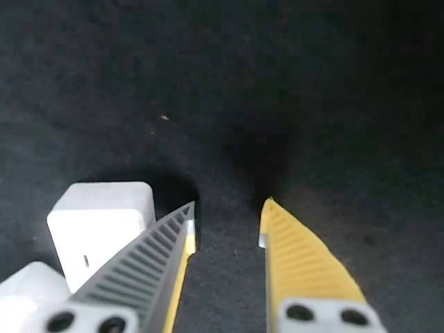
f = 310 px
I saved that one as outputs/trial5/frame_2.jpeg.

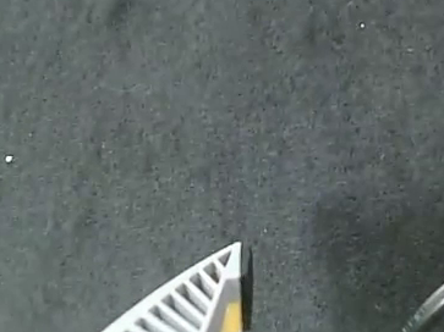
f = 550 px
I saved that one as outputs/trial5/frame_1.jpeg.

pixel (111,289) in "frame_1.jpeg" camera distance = 7.8 inches
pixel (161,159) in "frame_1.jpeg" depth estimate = 7.8 inches
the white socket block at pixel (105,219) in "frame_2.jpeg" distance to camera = 5.1 inches
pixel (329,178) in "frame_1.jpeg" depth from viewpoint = 6.3 inches
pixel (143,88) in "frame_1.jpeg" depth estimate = 8.2 inches
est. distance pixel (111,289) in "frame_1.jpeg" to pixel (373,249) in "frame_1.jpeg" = 3.8 inches
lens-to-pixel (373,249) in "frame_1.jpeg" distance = 6.0 inches
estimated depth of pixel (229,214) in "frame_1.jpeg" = 7.0 inches
